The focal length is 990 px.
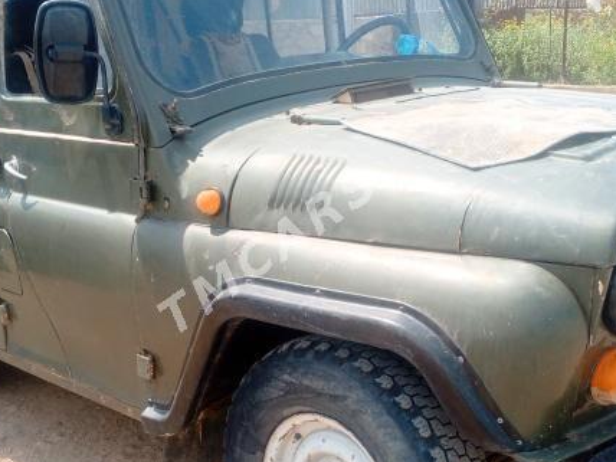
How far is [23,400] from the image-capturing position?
4.85 meters

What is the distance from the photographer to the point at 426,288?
247 centimetres

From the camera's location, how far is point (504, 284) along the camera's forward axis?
2393 mm

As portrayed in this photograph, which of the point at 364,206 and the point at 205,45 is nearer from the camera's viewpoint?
the point at 364,206

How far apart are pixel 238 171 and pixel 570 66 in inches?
476

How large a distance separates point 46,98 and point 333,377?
1.35 metres

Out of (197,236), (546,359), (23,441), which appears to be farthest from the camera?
(23,441)

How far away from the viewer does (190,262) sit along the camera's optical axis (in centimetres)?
302

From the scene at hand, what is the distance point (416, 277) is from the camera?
98.6 inches

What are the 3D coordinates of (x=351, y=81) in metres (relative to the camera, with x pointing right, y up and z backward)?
(0.16, 0.54, -3.61)

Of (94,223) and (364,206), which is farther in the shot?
(94,223)

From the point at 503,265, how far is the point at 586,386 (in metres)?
0.38

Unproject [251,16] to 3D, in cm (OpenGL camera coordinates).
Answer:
(-20, 73, -345)

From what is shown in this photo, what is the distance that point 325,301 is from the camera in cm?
261

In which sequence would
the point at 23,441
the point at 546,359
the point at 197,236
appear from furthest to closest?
the point at 23,441
the point at 197,236
the point at 546,359

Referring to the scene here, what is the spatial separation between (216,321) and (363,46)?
4.49ft

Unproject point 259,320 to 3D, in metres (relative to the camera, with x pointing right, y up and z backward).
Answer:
(-0.14, -0.25, -2.78)

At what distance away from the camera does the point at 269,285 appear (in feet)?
9.08

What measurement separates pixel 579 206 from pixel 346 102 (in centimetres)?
117

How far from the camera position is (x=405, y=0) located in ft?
13.0

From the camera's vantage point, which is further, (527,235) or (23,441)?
(23,441)

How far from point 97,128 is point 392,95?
1034 mm

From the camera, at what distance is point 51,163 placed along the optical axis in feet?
11.6
